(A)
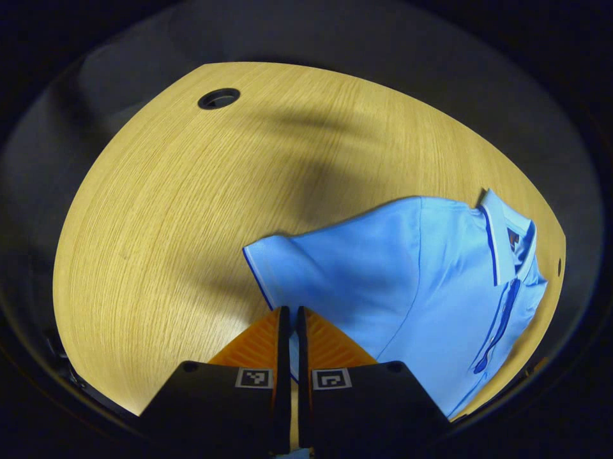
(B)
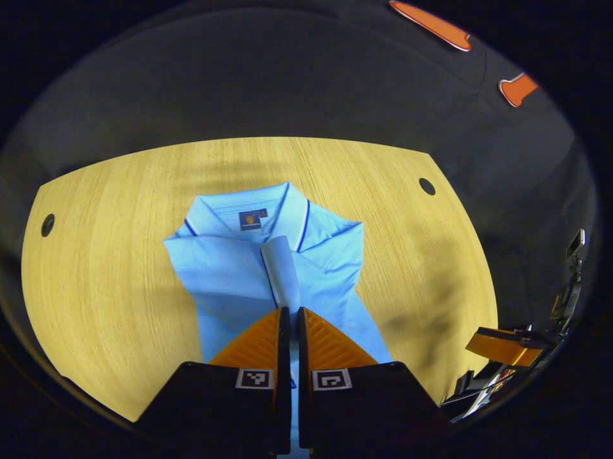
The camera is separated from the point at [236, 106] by 27.0 centimeters.
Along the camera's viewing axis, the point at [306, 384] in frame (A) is 6.0 centimeters out.
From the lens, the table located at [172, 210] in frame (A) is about 15.4 centimeters away.
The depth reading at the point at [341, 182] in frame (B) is 37.0 centimeters.
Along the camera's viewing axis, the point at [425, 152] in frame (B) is 53.5 centimeters out.
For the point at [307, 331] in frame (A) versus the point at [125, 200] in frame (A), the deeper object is the point at [125, 200] in frame (A).
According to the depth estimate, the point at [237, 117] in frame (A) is 18.5 centimeters from the camera.
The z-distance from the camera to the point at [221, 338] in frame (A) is 13.2 centimeters.
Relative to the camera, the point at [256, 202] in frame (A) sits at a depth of 16.2 centimeters.
